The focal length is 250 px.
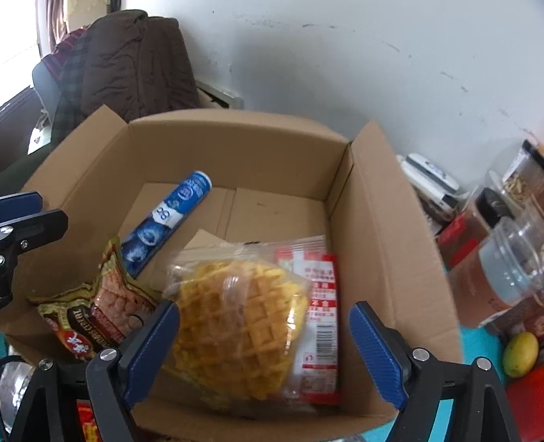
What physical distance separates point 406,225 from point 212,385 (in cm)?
15.0

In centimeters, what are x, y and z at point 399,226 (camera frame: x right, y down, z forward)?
(7.8, 0.2, 13.8)

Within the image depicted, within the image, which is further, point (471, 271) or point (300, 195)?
point (300, 195)

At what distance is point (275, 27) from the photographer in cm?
46.9

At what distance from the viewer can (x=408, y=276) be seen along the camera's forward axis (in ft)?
0.386

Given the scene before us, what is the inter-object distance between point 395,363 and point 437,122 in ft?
1.308

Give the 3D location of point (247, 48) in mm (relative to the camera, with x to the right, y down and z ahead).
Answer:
(-65, -496, 577)

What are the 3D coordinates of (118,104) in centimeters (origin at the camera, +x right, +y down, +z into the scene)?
(-40.1, -31.6, 50.8)

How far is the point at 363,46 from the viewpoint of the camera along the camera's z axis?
0.346m

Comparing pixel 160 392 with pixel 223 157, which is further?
pixel 223 157

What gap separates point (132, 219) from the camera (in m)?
0.243

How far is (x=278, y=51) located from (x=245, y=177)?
441 millimetres

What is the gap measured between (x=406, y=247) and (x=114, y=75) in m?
0.709

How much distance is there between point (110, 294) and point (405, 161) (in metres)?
0.405

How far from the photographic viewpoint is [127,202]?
244 mm

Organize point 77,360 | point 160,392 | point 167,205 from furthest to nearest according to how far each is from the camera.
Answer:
point 167,205 > point 160,392 > point 77,360

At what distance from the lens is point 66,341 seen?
0.107 m

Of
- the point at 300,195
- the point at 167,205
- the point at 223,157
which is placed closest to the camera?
the point at 167,205

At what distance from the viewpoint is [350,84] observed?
0.414 meters

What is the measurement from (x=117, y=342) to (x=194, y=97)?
71.2cm

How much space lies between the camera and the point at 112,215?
0.707 ft

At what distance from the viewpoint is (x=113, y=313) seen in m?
0.130

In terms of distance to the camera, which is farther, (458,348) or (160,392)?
(160,392)
